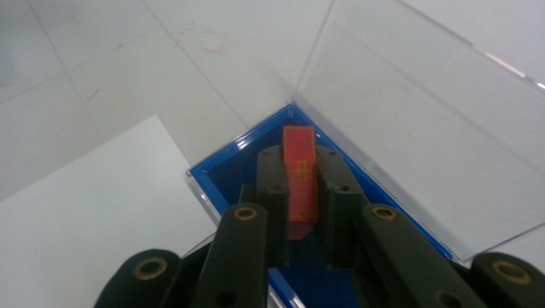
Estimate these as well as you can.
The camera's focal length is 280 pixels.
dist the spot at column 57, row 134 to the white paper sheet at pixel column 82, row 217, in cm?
7.6 centimetres

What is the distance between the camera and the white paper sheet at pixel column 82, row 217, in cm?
17.7 centimetres

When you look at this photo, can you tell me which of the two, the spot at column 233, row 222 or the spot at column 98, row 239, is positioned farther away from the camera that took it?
the spot at column 98, row 239

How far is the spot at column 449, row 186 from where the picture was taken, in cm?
17.7 centimetres

